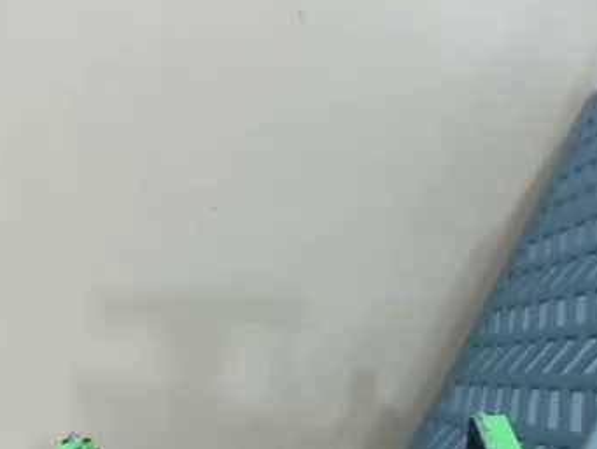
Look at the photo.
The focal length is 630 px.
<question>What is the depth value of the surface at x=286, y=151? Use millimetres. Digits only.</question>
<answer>262</answer>
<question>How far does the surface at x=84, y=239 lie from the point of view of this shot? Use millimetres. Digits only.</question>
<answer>241</answer>
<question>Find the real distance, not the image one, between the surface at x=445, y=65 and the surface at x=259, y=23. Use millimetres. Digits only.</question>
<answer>86</answer>
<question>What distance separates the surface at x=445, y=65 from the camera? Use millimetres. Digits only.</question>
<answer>283</answer>
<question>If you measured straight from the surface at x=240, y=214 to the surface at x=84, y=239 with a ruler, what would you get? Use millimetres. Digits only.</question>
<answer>63</answer>
